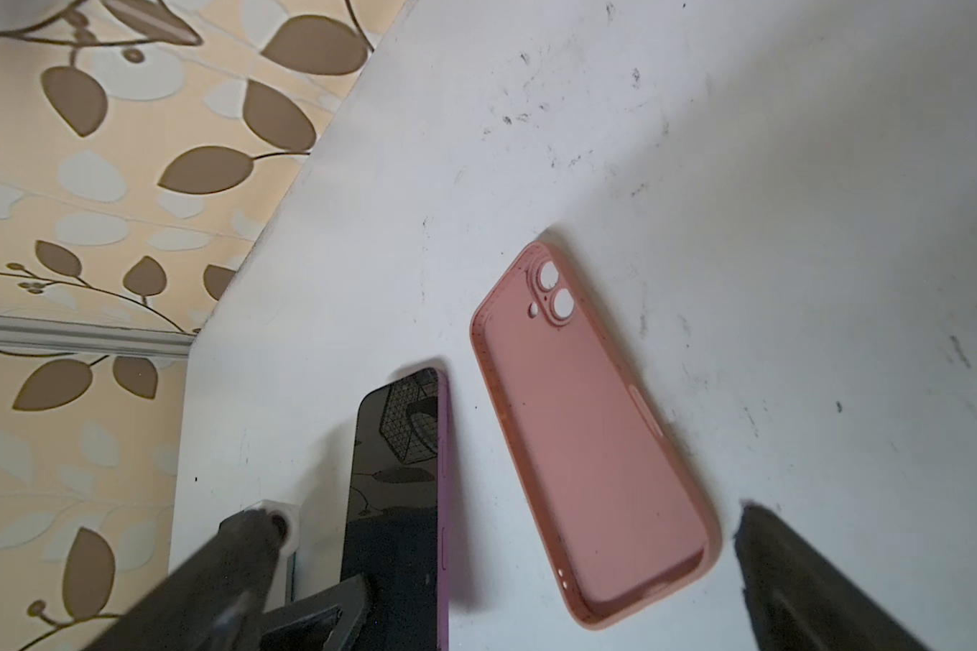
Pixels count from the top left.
the phone at (395,501) side-to-side offset (m) = 0.061 to the left
end effector to the phone at (395,501) axial (m) = 0.130
